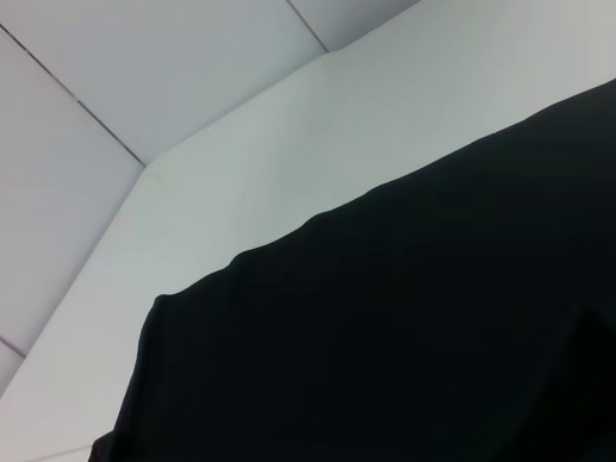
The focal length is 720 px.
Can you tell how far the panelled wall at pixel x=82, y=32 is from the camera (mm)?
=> Approx. 1019 mm
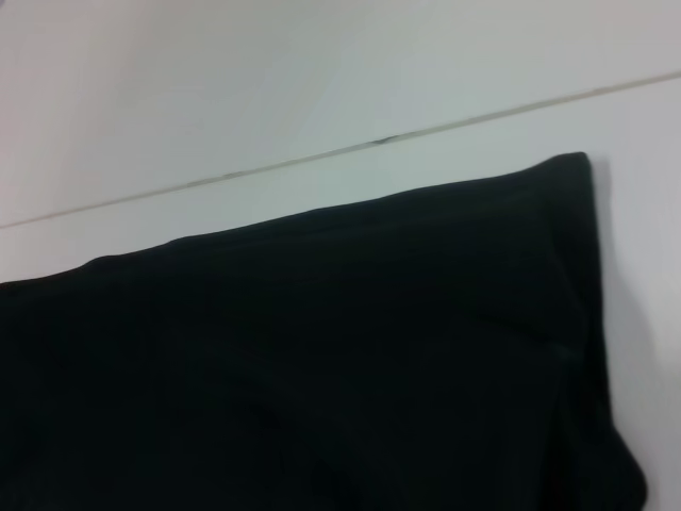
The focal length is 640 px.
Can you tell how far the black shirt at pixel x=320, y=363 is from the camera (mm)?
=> Approx. 303 mm
